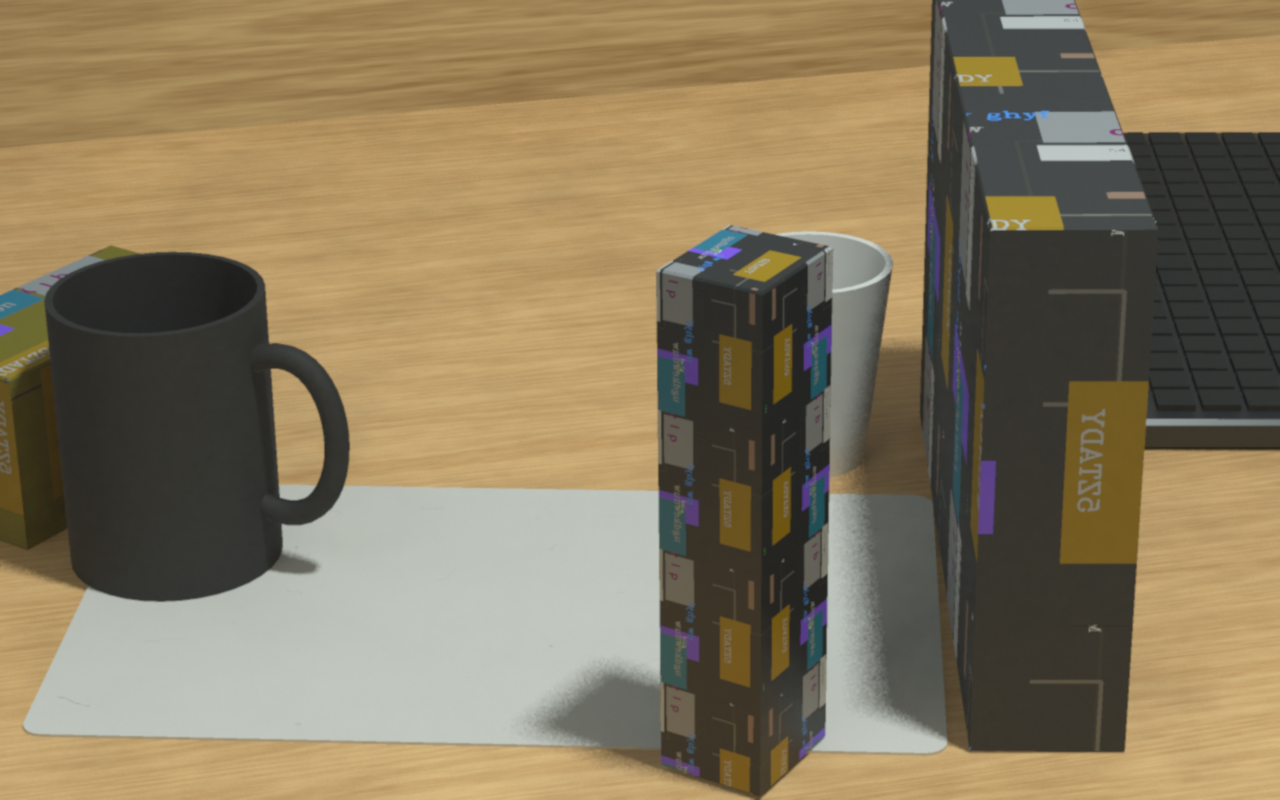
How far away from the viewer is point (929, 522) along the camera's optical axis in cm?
121.4

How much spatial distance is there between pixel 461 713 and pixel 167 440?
0.157m

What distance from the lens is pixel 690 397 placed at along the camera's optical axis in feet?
3.223

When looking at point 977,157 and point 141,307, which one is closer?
point 977,157

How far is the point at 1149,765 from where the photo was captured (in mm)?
1048

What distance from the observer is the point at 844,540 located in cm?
120.1

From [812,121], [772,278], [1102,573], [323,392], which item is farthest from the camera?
[812,121]

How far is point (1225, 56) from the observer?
174.7 centimetres

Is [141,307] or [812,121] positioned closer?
[141,307]

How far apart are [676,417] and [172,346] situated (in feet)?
0.746

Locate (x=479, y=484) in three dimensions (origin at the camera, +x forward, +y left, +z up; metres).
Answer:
(1.253, 0.066, -0.035)

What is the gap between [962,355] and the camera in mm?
1084

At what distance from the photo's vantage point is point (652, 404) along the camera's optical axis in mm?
1323

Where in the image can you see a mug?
(177, 425)

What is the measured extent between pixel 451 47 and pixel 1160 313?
479mm

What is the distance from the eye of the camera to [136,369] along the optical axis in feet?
3.677

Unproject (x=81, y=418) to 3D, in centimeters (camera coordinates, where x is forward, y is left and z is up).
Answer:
(113.9, 21.0, -0.7)

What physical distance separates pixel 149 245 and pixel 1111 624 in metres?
0.635
